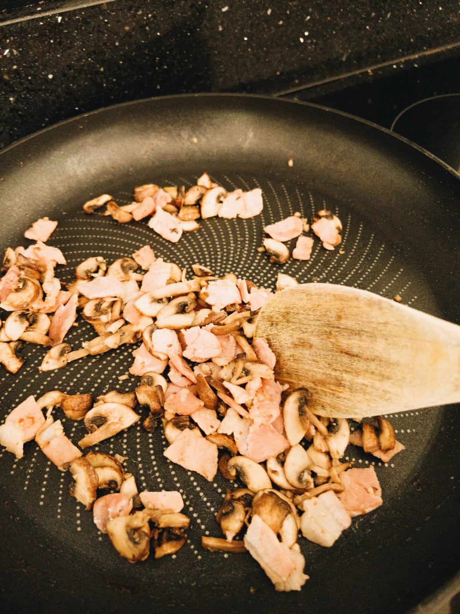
How much greater is the camera distance to the spot at [432, 283] than to the chopped bacon piece at [194, 454] in centimetres? Tell me briefly.
Estimated 6.5 cm.
Are the camera and the mushroom cap at [250, 473] separated by more than 50 cm?
nope
Can you tell how far the sliced mushroom at [107, 422] is from the camera in centimetres? Tell me briefly.
Somewhere near 30.6 cm.
How much distance separates the camera from the spot at [46, 427] in centimetres? Answer in a sentence.
It's 30.7 cm away.
Find the distance between the chopped bacon piece at [194, 454] and the mushroom cap at [250, 473]. Report lengths in centimetres. Tell me briefly.
About 3.1 cm apart.
